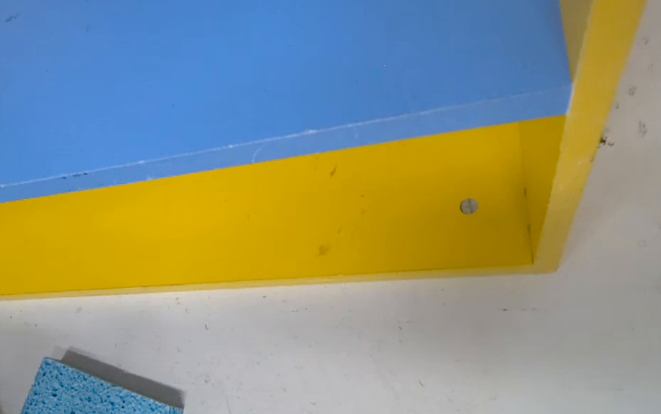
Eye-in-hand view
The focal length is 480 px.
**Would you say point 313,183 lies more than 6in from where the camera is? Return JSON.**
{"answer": true}

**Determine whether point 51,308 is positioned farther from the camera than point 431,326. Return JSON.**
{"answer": true}

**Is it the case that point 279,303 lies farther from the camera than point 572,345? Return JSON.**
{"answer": true}

